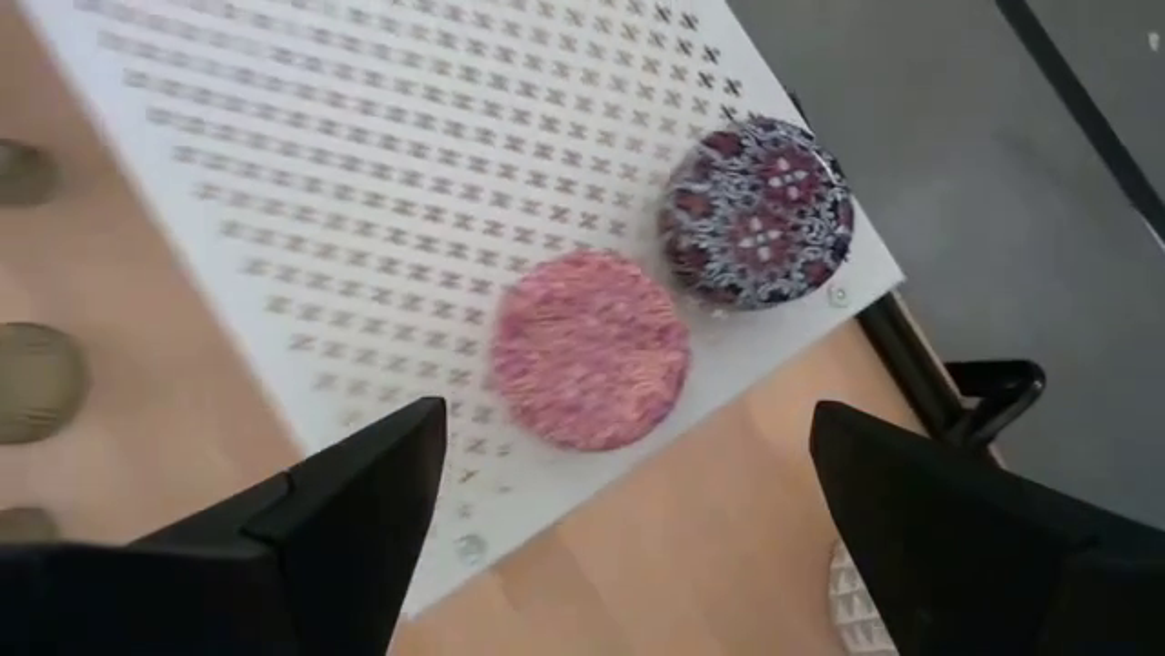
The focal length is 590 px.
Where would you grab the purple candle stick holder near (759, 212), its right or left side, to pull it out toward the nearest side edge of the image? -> right
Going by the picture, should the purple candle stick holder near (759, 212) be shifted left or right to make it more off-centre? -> right
